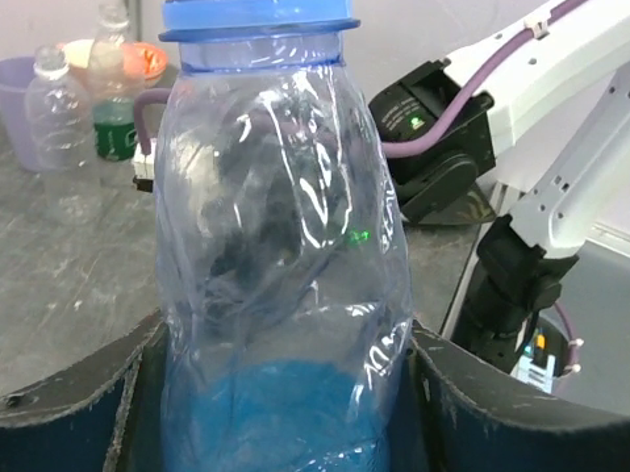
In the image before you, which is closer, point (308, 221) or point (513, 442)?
point (513, 442)

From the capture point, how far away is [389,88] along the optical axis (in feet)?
1.151

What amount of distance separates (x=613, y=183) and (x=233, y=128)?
476 mm

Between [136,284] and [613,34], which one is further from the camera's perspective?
[136,284]

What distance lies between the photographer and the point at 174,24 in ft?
0.253

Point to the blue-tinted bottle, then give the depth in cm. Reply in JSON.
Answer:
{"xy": [275, 251], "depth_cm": 7.9}

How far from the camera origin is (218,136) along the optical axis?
0.079m

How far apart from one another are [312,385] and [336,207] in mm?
29

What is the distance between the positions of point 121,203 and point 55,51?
21.3 centimetres

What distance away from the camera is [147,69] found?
80.9cm

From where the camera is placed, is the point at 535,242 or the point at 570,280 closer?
the point at 535,242

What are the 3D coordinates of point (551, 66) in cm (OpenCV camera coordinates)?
(14.4, -10.3, 31.9)

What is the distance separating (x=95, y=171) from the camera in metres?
0.595

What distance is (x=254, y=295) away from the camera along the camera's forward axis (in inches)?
3.13

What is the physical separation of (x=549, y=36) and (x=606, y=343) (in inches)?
18.18

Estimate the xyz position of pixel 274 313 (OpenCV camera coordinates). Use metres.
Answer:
(-0.006, 0.012, 0.079)

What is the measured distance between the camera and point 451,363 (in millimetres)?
95

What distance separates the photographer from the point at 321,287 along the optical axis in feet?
0.264
